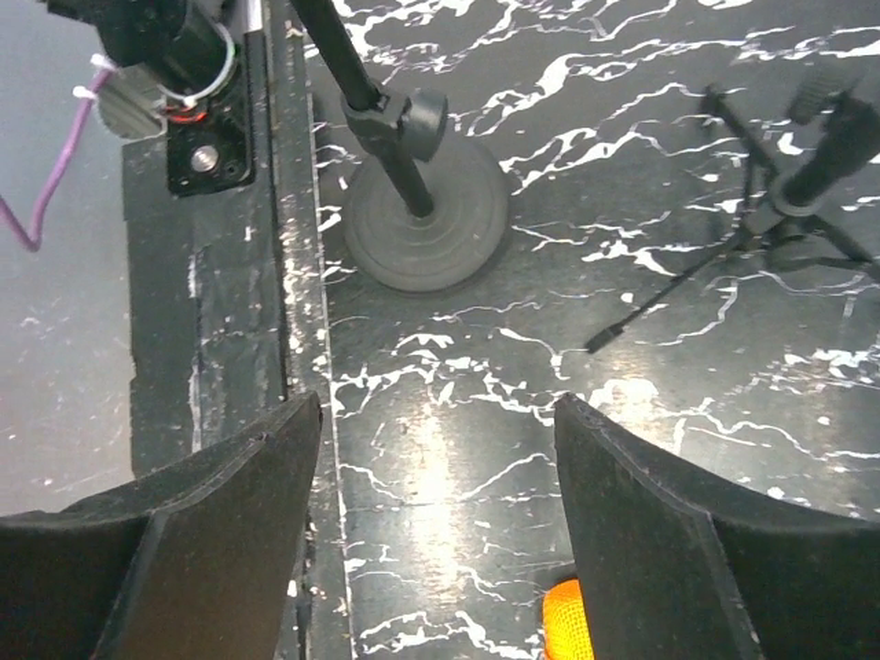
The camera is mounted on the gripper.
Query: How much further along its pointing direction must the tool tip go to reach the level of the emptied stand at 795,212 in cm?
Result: The emptied stand at 795,212: 11.3 centimeters.
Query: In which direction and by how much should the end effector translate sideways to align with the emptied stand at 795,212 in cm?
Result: Should be 15.8 centimeters to the right.
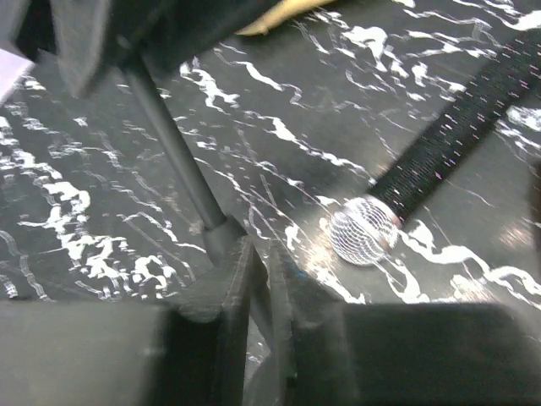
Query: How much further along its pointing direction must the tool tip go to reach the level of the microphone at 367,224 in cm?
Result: The microphone at 367,224: 5.9 centimeters.
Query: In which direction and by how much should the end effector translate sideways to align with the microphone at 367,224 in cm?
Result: Should be 7.5 centimeters to the right.
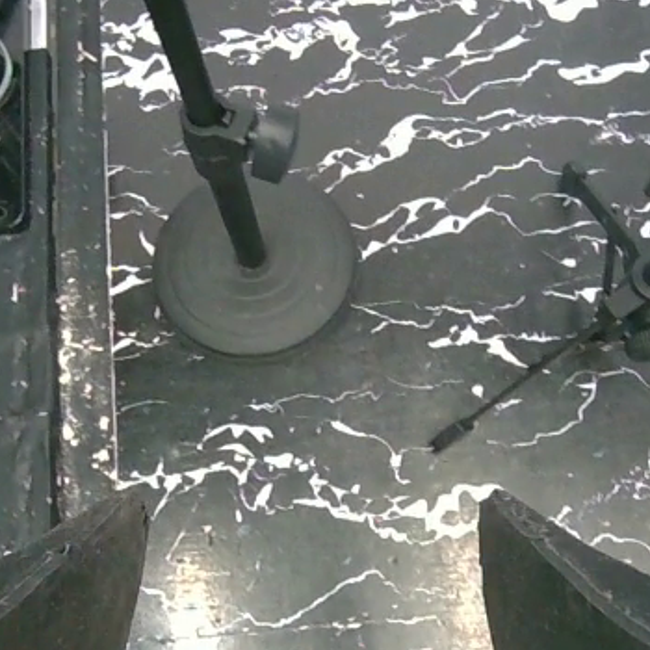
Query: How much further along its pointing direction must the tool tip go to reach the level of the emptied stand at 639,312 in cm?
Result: The emptied stand at 639,312: 15.2 centimeters.
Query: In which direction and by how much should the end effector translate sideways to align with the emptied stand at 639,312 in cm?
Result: Should be 13.9 centimeters to the right.
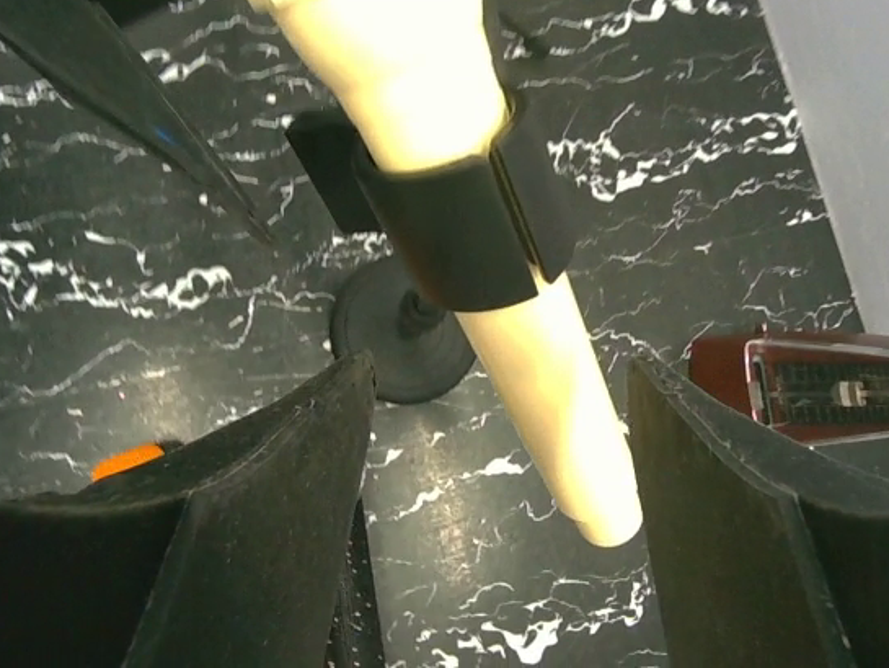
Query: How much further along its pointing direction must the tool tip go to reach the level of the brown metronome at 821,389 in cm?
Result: The brown metronome at 821,389: 13.3 centimeters.
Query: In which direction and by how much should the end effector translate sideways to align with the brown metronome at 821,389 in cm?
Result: Should be 20.5 centimeters to the right.
